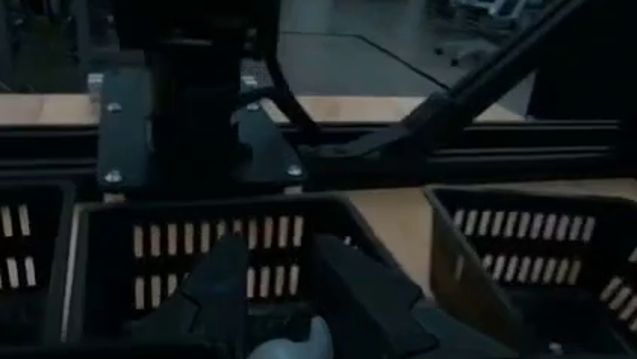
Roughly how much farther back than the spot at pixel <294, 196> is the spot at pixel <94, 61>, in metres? Around 1.986 m.
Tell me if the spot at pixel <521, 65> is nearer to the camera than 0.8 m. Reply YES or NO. YES.
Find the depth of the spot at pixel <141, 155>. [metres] Around 0.282 m.
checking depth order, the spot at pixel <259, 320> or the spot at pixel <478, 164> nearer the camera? The spot at pixel <259, 320>.
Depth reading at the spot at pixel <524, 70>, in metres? Around 0.333 m.
